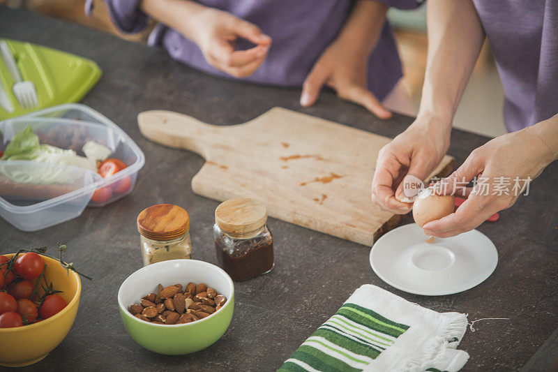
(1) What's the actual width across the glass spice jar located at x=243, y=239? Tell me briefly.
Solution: Approximately 7cm.
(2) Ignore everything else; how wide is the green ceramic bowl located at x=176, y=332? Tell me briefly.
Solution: Maybe 12cm.
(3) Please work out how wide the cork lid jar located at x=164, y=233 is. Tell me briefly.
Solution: Best guess: 6cm.
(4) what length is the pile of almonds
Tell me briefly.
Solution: About 11cm.
